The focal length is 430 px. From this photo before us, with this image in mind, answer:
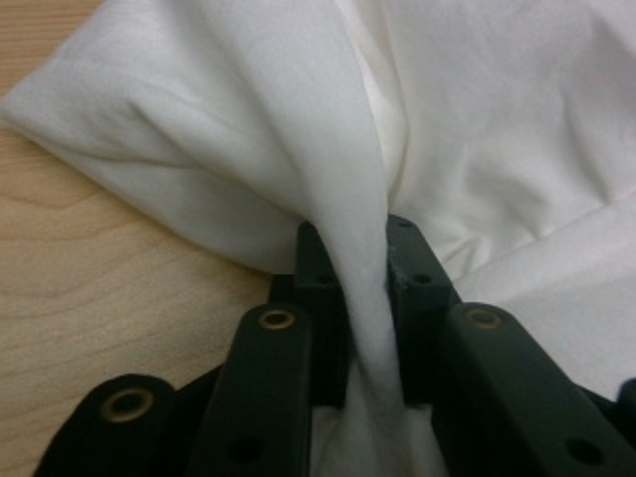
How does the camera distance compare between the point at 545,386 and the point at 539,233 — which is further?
the point at 539,233

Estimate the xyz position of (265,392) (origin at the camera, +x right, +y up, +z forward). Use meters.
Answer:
(-0.007, -0.020, 0.056)

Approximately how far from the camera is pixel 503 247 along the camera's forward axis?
0.11m

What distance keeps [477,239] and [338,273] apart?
0.157 ft

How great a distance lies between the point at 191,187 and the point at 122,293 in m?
0.03

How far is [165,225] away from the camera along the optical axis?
99 millimetres

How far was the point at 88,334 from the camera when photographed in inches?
3.95

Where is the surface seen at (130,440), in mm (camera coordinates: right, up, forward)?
(-22, -24, 51)

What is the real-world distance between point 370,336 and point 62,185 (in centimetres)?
9.4

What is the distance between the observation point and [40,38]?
142 mm

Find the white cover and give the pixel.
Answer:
(221, 128)

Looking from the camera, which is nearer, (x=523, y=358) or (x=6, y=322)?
(x=523, y=358)

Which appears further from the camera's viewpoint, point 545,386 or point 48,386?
point 48,386

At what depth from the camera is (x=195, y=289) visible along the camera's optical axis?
0.11 m

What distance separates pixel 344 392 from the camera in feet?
0.27

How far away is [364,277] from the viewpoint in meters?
0.08

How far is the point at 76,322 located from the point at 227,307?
0.04m

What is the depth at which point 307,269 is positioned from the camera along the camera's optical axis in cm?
8.3
